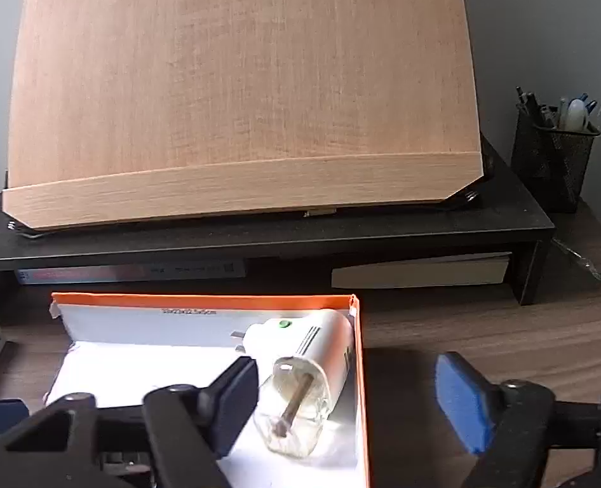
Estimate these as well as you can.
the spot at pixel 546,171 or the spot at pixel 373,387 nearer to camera The spot at pixel 373,387
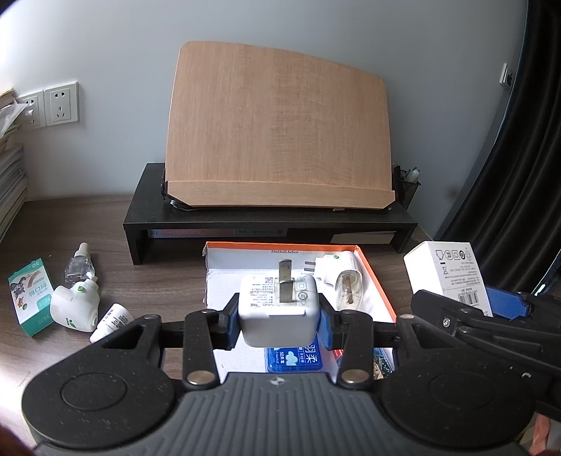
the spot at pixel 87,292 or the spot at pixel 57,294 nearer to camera The spot at pixel 57,294
